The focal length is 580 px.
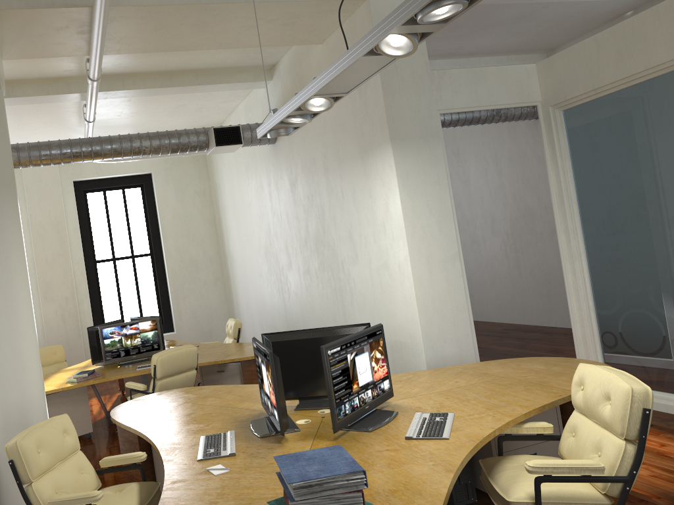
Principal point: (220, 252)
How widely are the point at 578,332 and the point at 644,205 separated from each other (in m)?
1.45

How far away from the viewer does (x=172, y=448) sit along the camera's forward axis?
3689 mm

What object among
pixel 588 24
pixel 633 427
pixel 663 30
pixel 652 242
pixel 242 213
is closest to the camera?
pixel 633 427

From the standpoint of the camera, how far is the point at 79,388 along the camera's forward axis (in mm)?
7069

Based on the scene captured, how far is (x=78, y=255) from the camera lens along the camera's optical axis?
11448 millimetres

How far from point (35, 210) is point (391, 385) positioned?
342 inches

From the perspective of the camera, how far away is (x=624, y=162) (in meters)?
5.25

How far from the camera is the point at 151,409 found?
16.0 ft

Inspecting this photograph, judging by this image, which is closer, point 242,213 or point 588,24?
point 588,24

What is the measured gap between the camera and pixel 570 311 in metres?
5.89

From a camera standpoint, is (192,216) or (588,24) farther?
(192,216)

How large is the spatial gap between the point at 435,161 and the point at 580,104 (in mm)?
1498

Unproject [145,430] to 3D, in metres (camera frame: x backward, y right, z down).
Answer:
(-4.23, -0.55, 1.29)

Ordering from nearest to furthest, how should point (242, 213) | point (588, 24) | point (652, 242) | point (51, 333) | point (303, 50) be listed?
point (652, 242), point (303, 50), point (588, 24), point (242, 213), point (51, 333)

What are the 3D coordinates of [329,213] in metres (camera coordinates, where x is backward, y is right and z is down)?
(-6.95, 1.30, -0.47)

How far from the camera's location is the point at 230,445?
3528 mm

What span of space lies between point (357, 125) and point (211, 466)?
4.03 m

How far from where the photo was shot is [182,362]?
6.47m

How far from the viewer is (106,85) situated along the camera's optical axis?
24.7ft

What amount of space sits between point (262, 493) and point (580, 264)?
4636 mm

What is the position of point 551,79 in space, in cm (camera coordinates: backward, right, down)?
(-579, 328, -172)

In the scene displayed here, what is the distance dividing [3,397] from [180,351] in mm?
2138

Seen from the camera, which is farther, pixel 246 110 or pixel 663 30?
pixel 246 110
